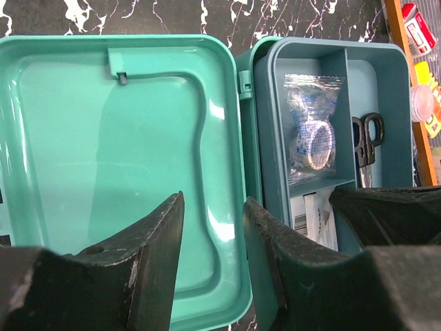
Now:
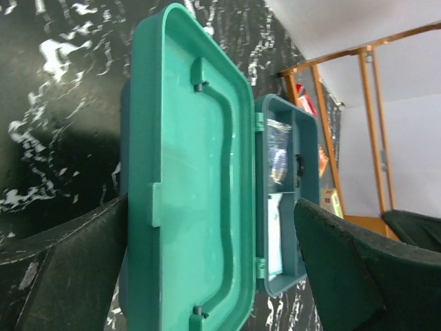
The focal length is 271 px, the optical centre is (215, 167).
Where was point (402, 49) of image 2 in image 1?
out of view
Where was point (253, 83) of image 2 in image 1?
[332, 10]
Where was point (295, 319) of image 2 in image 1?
hidden
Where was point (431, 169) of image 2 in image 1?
out of view
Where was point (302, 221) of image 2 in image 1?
on the gripper
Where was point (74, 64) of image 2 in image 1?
[96, 9]
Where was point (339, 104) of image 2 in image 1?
out of view
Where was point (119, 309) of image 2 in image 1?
hidden
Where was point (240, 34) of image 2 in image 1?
out of view
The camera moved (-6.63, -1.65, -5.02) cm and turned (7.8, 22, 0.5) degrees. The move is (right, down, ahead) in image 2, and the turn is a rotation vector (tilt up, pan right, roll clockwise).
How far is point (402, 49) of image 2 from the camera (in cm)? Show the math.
Match in image 1: out of view, so can't triangulate
Estimated depth ~ 68.0 cm
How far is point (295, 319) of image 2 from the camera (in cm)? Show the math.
Match in image 1: hidden, so can't triangulate
Estimated depth ~ 60.1 cm
